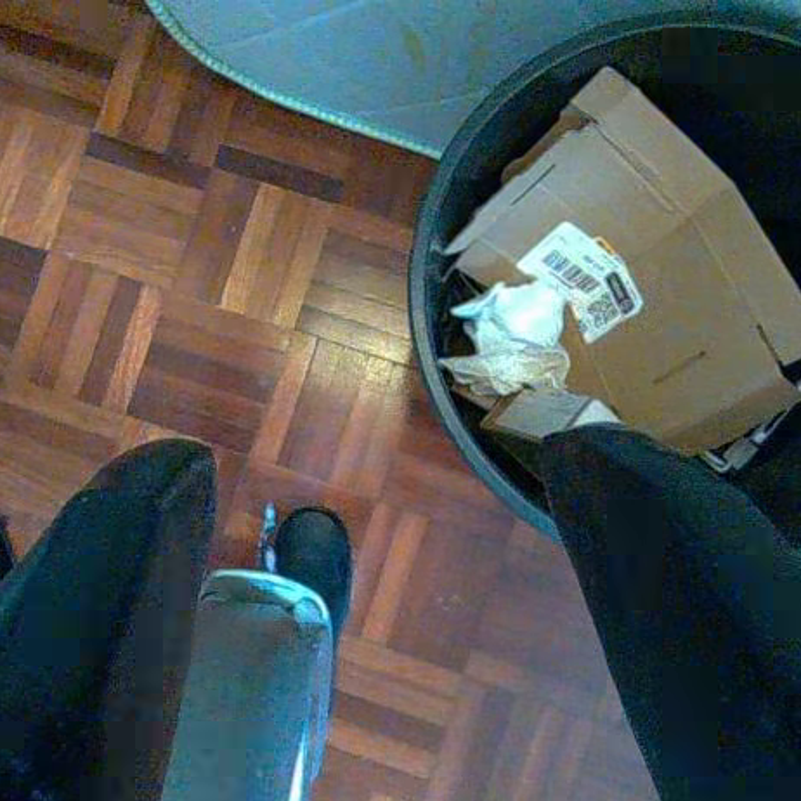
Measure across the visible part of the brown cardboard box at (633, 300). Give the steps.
Real size ~ 14.8 cm
Edge pixels: (570, 364), (740, 195)
Size in pixels = sqrt((740 - 570)**2 + (364 - 195)**2) = 240 px
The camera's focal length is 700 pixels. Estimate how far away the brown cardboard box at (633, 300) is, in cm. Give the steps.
Depth = focal length * real size / size in pixels = 700 * 14.8 / 240 = 43.2 cm
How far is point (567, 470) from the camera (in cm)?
9.7
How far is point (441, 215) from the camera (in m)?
0.36
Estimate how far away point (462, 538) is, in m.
0.64
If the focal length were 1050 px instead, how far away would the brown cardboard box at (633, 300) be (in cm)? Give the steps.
Depth = focal length * real size / size in pixels = 1050 * 14.8 / 240 = 64.8 cm
